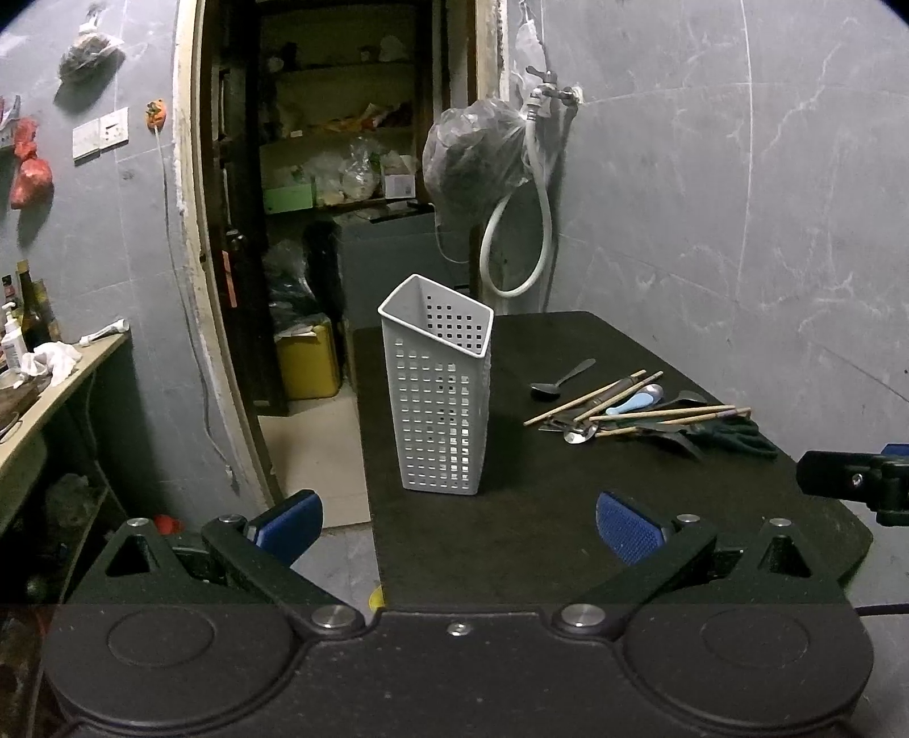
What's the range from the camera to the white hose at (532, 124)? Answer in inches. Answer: 30.0 inches.
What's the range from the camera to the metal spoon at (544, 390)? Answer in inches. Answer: 22.1 inches.
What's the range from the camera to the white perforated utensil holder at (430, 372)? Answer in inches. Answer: 13.1 inches.
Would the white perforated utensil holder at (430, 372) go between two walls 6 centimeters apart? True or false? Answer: False.
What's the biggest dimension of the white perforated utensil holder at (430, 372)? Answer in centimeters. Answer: 20.5 centimeters.
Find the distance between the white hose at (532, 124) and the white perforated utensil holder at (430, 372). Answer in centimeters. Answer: 72.0 centimeters.
